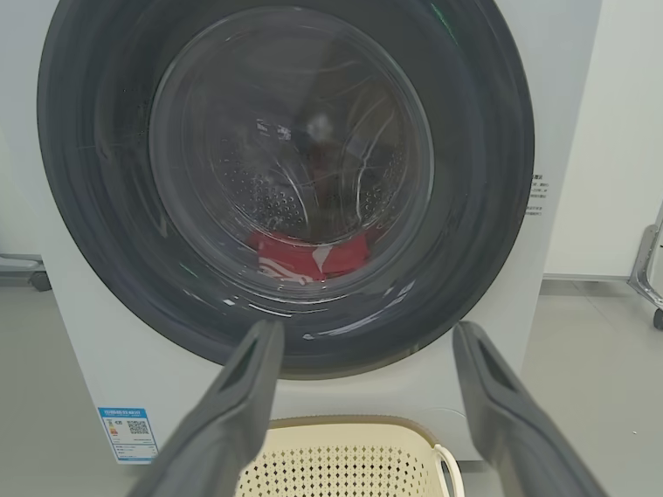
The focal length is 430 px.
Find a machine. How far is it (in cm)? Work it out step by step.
Position in the image: (287, 119)
Edges: (33, 209), (554, 209)
Span in pixels = 554 - 33 = 521 px
Physical span ~ 55.5 cm
Distance from the camera = focal length * physical span / span in pixels = 430 * 55.5 / 521 = 45.8 cm
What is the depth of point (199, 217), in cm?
48.0
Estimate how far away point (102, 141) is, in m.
0.398
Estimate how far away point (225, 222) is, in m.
0.506
